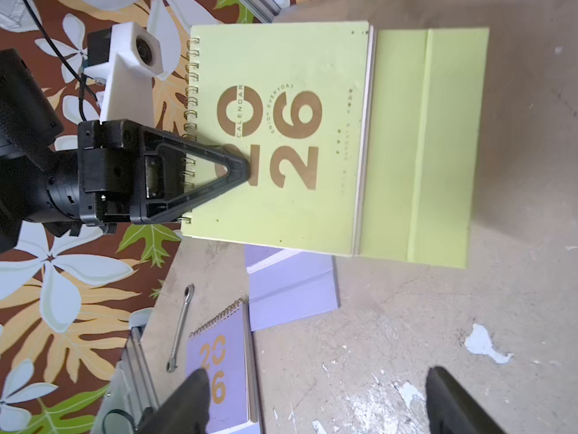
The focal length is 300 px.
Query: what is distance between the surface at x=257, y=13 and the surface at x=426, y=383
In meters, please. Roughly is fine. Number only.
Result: 0.74
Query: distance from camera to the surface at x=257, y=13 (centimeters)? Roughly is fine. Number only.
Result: 66
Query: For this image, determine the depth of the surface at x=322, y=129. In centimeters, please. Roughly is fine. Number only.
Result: 21
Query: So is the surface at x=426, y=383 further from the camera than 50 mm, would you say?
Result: Yes.
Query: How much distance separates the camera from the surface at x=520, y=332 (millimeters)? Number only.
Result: 199
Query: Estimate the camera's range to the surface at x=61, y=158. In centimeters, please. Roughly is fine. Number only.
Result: 25
